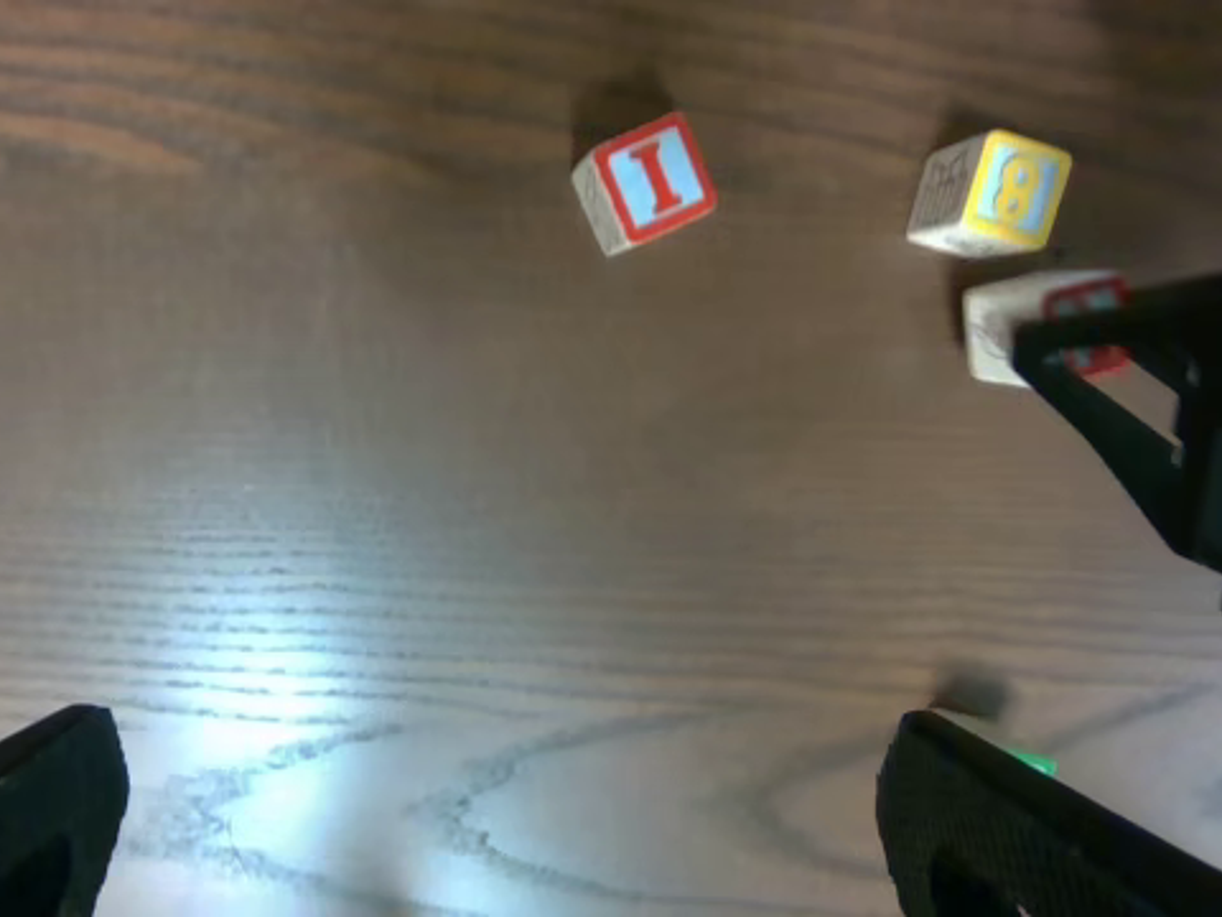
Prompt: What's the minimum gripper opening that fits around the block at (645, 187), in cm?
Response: I'd estimate 3.7 cm.

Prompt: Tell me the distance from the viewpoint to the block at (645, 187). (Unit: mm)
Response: Its depth is about 238 mm.

